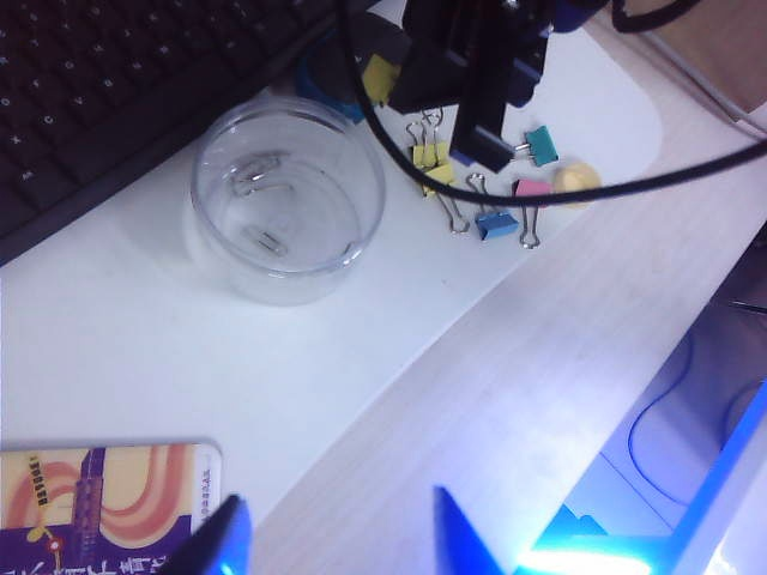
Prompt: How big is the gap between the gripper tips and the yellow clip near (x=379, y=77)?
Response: 24.2 cm.

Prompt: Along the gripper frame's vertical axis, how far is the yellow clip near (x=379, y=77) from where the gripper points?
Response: 3.8 cm up.

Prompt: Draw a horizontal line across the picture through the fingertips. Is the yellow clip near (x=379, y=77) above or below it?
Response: Above.

